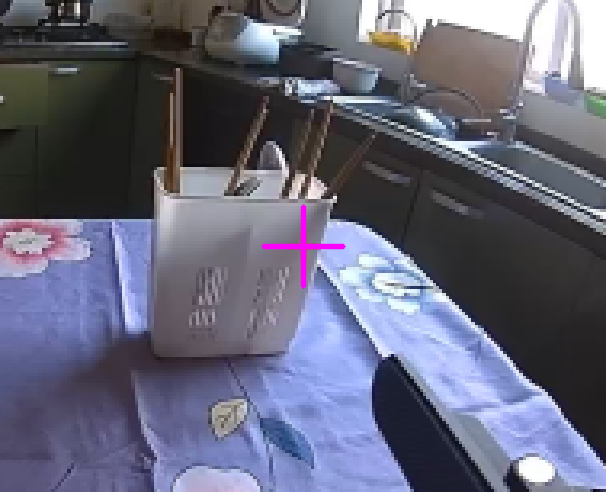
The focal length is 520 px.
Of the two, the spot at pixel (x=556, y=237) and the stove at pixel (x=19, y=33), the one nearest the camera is the spot at pixel (x=556, y=237).
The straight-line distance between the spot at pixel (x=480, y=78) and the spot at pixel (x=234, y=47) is 0.80 m.
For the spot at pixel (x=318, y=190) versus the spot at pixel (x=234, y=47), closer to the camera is the spot at pixel (x=318, y=190).
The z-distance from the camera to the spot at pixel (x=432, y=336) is 0.57 m.
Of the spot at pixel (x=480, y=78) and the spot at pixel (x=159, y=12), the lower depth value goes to the spot at pixel (x=480, y=78).
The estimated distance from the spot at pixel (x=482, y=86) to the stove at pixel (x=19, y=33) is 1.61 m.
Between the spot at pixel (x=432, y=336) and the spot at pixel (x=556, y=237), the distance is 0.43 m.
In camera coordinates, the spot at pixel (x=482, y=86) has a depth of 1.42 m.
